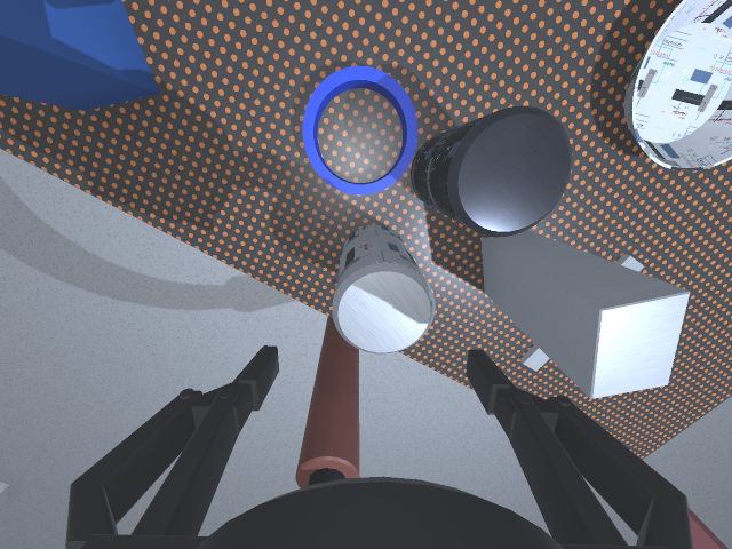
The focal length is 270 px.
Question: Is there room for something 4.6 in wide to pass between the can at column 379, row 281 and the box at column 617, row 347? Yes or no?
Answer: no

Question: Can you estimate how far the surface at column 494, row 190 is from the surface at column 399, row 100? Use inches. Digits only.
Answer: 4.8

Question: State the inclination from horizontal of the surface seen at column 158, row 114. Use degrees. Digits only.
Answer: 0

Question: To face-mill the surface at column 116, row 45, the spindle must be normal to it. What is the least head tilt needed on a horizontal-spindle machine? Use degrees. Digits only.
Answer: 0

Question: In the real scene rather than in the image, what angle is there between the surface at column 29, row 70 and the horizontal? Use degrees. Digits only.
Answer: 90

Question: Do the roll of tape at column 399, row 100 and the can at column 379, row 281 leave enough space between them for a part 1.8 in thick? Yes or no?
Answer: no

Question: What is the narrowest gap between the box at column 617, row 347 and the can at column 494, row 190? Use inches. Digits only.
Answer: 1.7

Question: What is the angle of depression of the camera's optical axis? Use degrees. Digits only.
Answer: 68

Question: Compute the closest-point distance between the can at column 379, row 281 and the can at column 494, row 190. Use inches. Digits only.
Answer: 1.5

